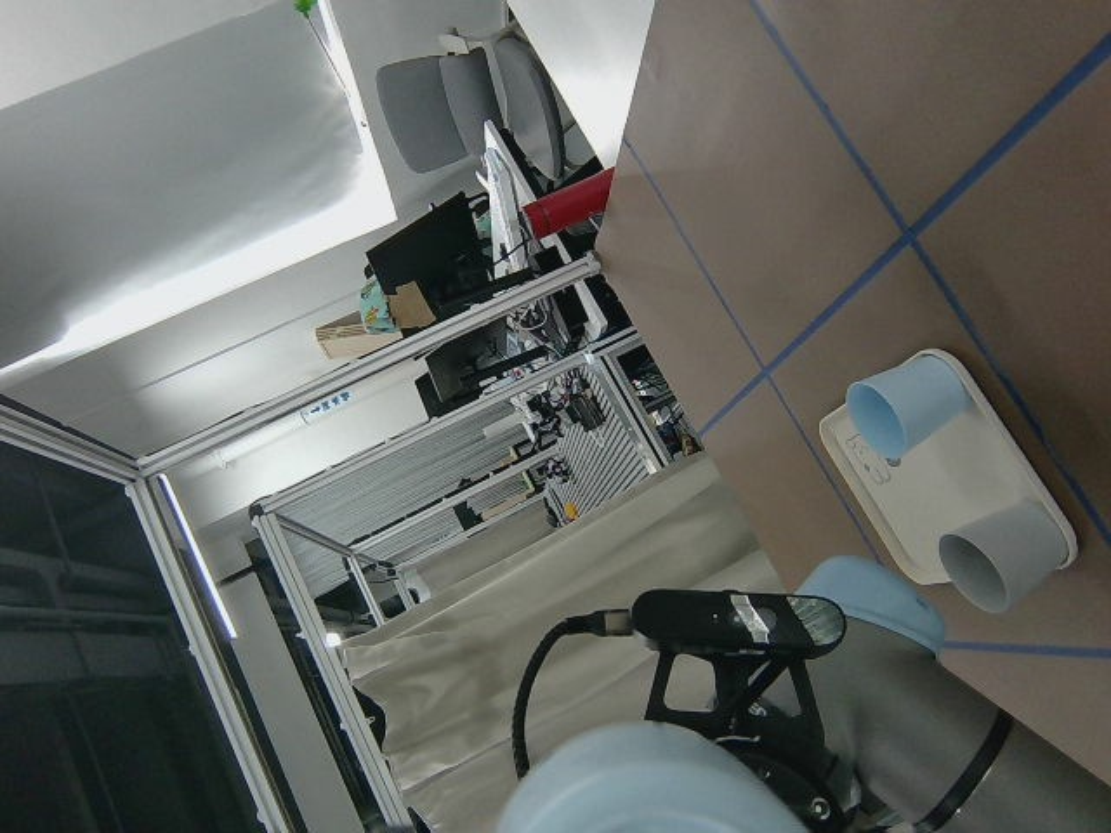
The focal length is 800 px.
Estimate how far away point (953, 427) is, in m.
0.758
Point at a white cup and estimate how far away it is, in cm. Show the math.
Position in the image: (1000, 554)
Endpoints: (954, 582), (1059, 530)
Size in the image = √((1059 − 954)² + (582 − 530)²) = 117 px
Actual size ≈ 9.6 cm
Depth = focal length × actual size / size in the image = 800 × 9.6 / 117 = 65.6 cm
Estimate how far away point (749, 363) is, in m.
1.123
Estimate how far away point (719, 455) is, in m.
1.405
